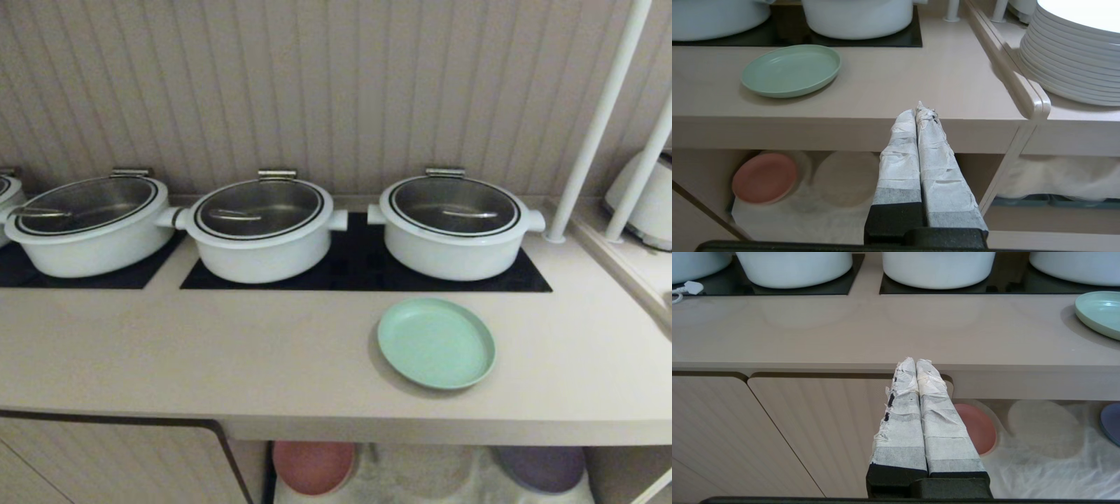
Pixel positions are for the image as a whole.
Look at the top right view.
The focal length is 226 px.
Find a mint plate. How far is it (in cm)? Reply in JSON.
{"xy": [791, 70], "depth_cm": 47.3}
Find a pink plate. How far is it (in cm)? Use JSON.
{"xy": [763, 178], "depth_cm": 76.3}
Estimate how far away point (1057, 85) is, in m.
0.40
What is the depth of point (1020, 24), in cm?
68.0
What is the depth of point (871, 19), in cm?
54.8
